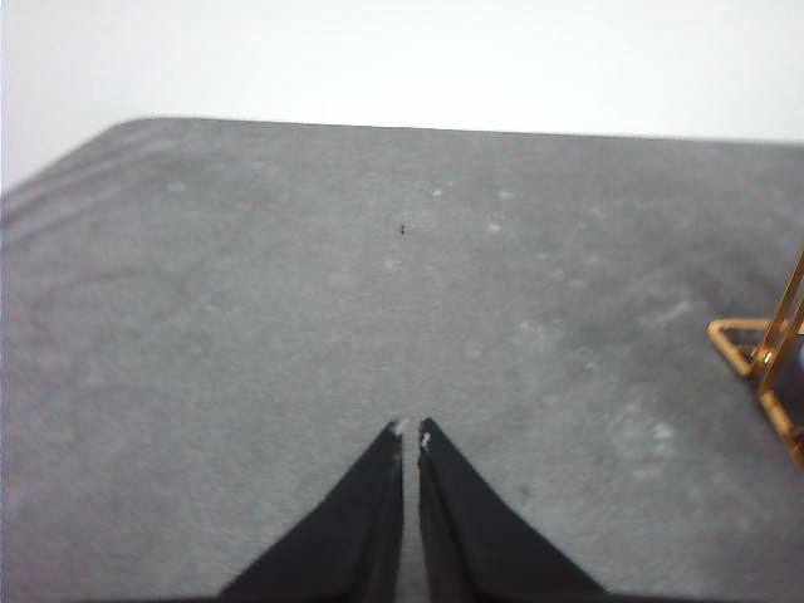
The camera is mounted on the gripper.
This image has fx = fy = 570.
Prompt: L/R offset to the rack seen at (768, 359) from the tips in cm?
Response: right 19.1 cm

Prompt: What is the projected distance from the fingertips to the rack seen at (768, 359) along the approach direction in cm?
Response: 17.4 cm

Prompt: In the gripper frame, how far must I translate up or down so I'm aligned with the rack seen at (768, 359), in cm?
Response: down 6.7 cm

